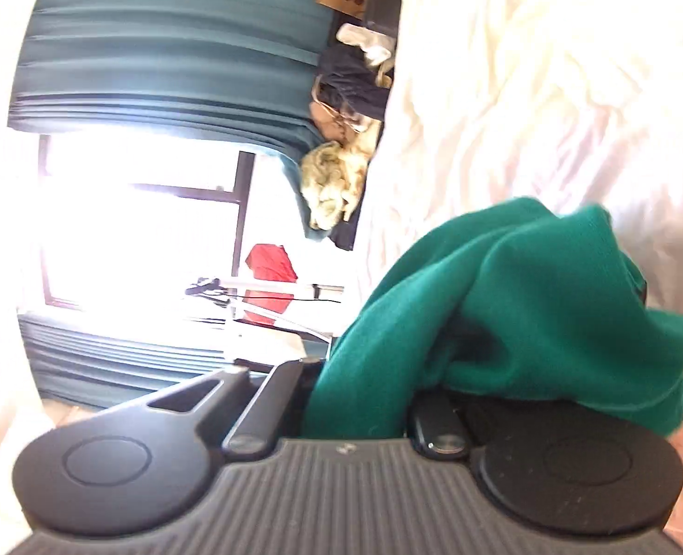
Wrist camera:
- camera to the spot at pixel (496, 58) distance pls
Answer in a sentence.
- The spot at pixel (496, 58) lies at roughly 39.3 cm from the camera.
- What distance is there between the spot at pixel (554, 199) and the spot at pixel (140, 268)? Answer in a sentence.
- The distance separating the spot at pixel (554, 199) and the spot at pixel (140, 268) is roughly 221.9 cm.
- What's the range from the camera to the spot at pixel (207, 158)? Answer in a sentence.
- Along the camera's viewing axis, the spot at pixel (207, 158) is 178.1 cm out.
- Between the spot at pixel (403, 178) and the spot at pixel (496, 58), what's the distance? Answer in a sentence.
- From the spot at pixel (403, 178) to the spot at pixel (496, 58) it is 29.0 cm.
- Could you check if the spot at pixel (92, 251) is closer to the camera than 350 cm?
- yes
